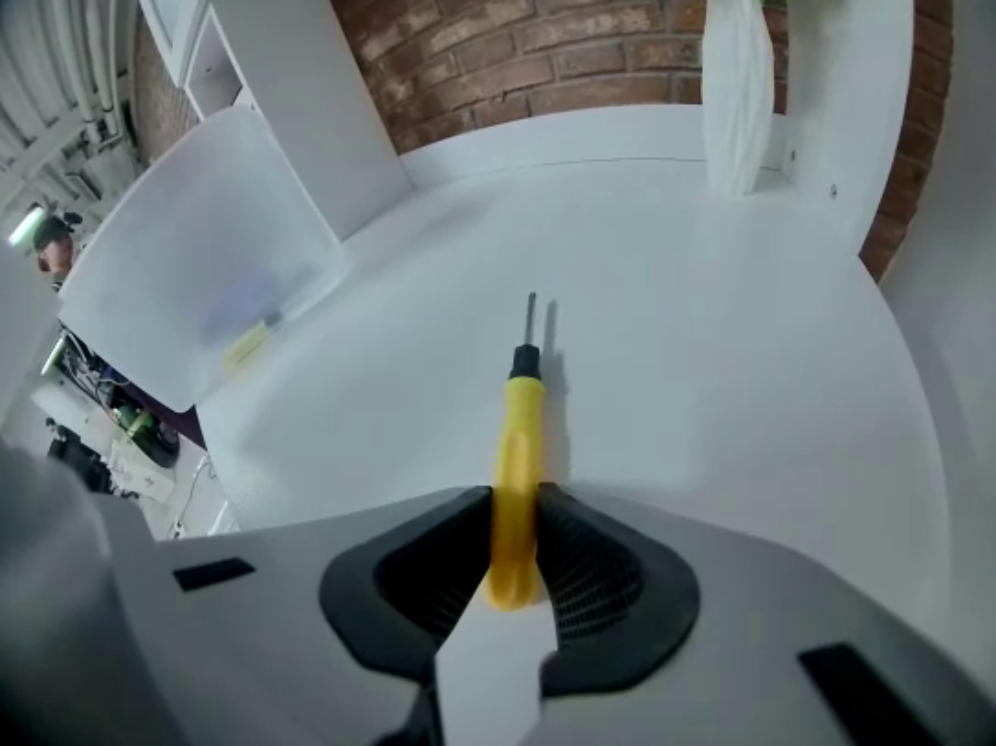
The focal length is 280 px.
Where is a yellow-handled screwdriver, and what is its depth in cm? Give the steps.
Location: (520, 427)
Opposite edges: (497, 452), (543, 453)
Span in the image = sqrt((543 - 497)^2 + (453 - 452)^2) = 46 px
Actual span: about 2.0 cm
Distance from the camera = focal length * actual span / span in the image = 280 * 2.0 / 46 = 12.2 cm
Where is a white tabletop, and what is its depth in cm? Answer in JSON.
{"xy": [734, 373], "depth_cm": 12.3}
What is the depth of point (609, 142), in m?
0.344
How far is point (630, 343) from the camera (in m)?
0.152
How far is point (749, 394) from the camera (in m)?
0.114
